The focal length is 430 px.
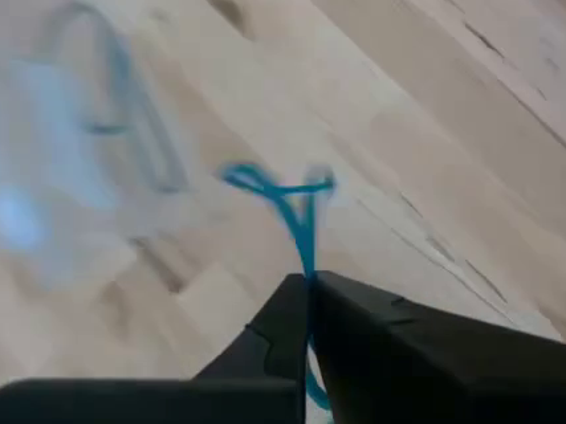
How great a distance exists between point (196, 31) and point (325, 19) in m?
0.078

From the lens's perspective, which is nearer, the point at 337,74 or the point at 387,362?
the point at 387,362

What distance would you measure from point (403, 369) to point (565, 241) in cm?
22.1

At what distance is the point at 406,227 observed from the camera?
0.240 metres

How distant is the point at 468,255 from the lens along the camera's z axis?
0.237m

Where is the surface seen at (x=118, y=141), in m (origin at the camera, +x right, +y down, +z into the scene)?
(-0.098, -0.042, 0.252)

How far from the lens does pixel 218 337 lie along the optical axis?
0.768 feet

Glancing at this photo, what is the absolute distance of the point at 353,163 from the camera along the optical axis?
0.246 metres

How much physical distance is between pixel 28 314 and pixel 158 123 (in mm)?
134

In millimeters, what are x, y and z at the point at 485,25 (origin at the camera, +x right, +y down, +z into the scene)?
(119, -109, 256)

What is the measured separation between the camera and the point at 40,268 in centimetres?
24.3

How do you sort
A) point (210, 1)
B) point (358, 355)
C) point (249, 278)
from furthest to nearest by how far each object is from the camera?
point (210, 1)
point (249, 278)
point (358, 355)

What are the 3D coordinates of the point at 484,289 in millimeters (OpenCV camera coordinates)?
(108, 42, 234)

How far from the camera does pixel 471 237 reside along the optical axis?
0.781 feet

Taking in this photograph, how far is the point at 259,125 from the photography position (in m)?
0.251

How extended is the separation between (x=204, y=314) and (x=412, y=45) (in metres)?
0.197

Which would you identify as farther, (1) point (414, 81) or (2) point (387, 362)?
(1) point (414, 81)

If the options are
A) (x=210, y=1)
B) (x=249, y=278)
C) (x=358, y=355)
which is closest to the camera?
(x=358, y=355)

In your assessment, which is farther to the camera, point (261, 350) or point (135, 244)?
point (135, 244)

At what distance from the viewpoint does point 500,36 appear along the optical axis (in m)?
0.254

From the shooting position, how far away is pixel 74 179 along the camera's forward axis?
0.250m

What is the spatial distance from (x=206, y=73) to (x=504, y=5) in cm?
18.1

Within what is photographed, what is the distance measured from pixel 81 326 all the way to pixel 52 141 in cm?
11.2
